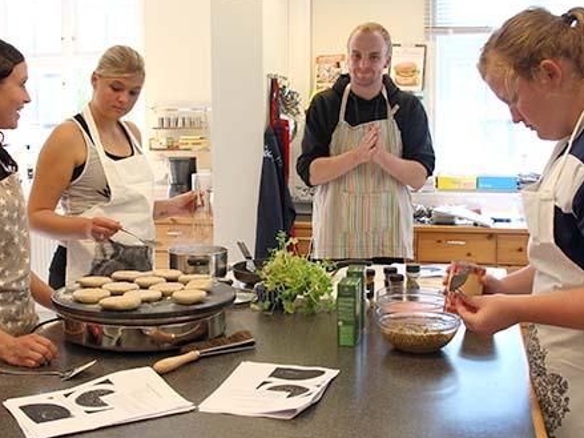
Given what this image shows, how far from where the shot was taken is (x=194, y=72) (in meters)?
4.80

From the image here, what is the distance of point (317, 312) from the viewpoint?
197cm

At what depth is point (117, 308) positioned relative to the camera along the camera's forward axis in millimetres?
1579

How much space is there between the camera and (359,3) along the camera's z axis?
184 inches

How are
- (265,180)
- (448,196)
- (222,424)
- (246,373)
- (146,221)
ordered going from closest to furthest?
(222,424)
(246,373)
(146,221)
(265,180)
(448,196)

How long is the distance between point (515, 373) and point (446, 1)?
11.6 ft

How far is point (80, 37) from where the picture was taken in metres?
5.21

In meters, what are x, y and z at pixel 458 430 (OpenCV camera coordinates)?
(0.27, 0.35, 1.21)

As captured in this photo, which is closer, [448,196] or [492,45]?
[492,45]

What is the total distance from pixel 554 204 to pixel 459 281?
0.43 m

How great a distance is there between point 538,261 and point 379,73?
1.60 meters

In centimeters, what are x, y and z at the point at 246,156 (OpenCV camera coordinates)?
(-24, -33, 394)

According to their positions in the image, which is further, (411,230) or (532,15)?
(411,230)

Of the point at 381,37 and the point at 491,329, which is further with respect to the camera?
the point at 381,37

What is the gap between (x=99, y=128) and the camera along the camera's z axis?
2.32 m

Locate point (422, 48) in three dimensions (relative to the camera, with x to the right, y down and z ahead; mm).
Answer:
(810, -1057, 4615)

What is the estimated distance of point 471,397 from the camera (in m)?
1.36

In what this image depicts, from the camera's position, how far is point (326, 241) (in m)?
3.00

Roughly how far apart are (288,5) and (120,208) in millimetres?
2519

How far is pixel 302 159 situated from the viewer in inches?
117

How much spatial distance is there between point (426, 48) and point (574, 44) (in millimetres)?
3422

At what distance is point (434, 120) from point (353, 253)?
6.66 feet

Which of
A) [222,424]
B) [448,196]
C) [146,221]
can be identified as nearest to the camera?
[222,424]
